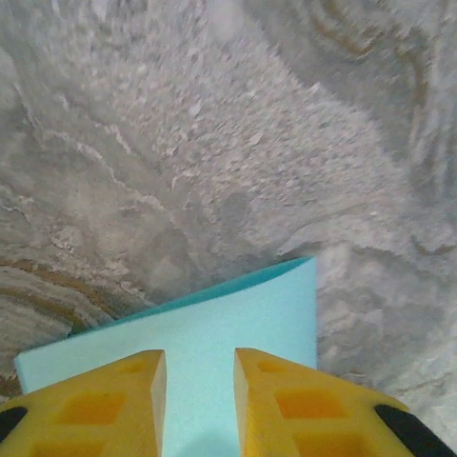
Measured from the fingertips, the paper near (x=218, y=329) is 2.7 cm away.
